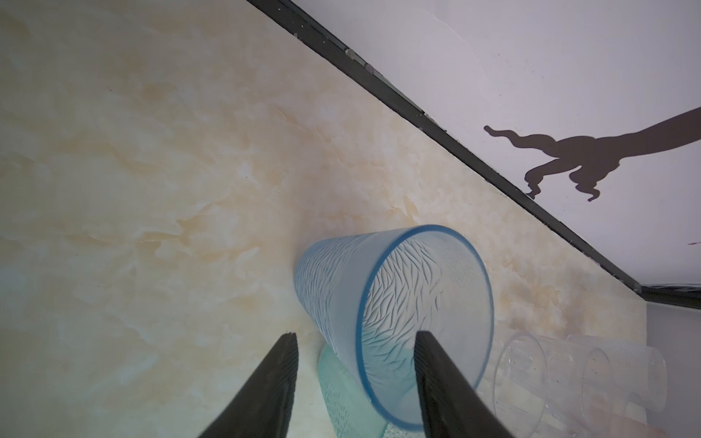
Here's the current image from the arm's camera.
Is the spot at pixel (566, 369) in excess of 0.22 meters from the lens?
yes

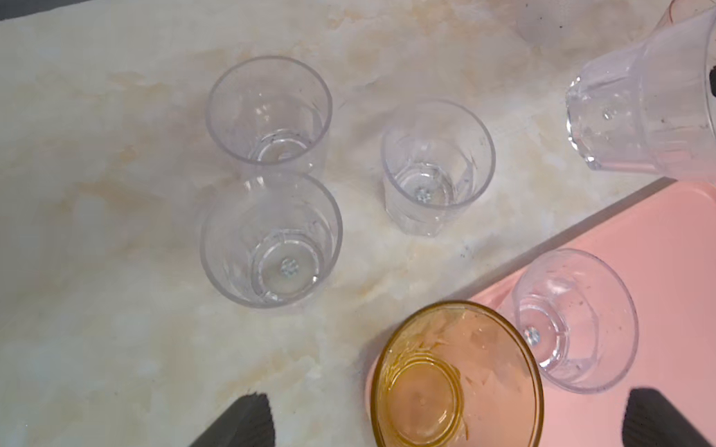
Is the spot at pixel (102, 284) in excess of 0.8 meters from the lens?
no

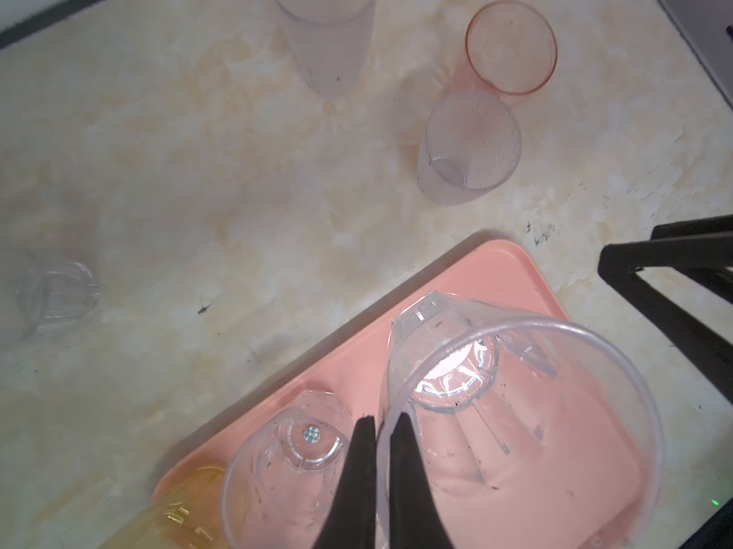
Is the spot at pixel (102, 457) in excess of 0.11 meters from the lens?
yes

